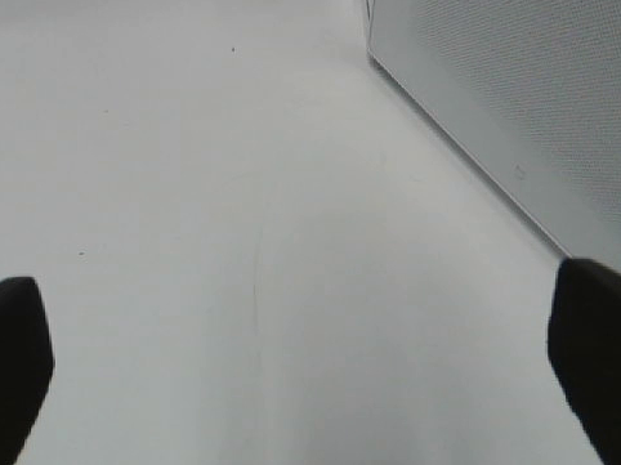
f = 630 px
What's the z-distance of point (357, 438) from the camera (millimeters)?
365mm
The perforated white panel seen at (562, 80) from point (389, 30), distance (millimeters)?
178mm
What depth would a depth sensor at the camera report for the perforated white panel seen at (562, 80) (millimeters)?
358mm
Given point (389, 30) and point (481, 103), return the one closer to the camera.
point (481, 103)
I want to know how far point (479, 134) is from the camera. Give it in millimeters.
450mm
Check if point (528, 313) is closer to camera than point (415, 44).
yes
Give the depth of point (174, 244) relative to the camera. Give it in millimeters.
439mm
